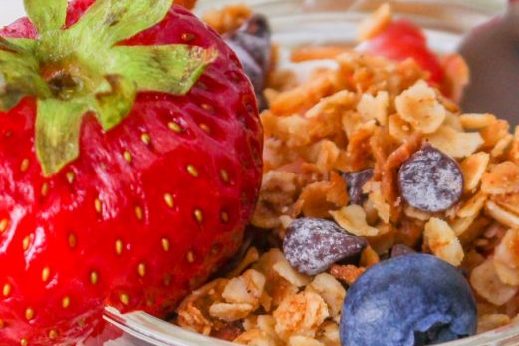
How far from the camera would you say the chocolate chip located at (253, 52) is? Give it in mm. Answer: Somewhere near 251 millimetres.
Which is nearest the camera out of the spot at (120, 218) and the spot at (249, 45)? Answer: The spot at (120, 218) is nearer.
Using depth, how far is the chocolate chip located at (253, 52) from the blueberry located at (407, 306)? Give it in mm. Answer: It comes to 50 millimetres.
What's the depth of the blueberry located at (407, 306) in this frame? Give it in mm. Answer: 217 millimetres from the camera.
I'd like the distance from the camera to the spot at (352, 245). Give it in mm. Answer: The spot at (352, 245) sits about 227 millimetres away.
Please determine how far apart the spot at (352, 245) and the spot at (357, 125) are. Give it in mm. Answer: Approximately 19 millimetres.
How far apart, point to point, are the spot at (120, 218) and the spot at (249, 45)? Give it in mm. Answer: I get 46 millimetres.
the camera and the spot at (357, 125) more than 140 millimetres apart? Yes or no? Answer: yes
